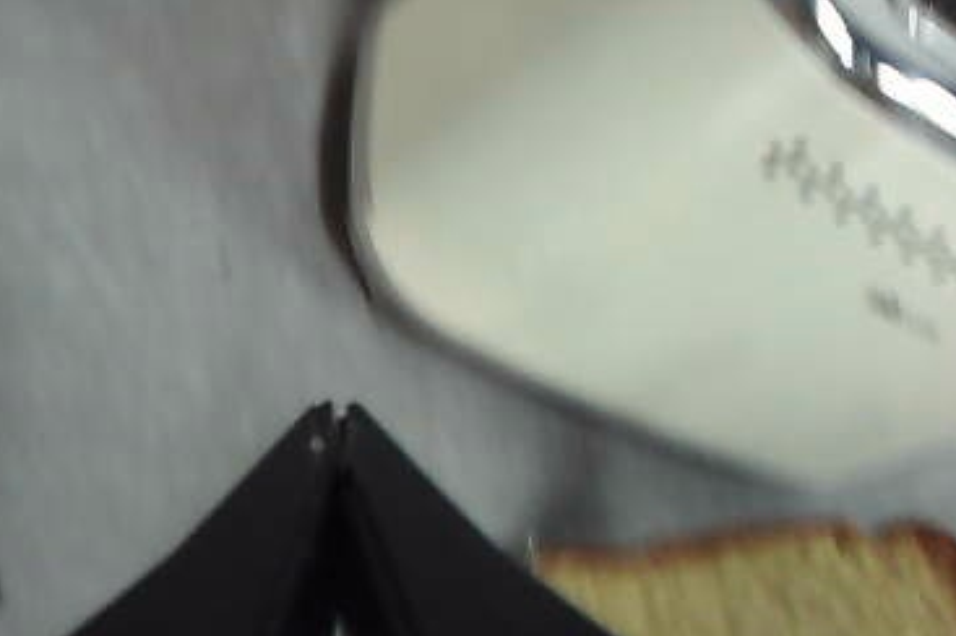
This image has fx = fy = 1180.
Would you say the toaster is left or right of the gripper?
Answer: right
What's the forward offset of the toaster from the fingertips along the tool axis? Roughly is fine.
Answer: about 17 centimetres
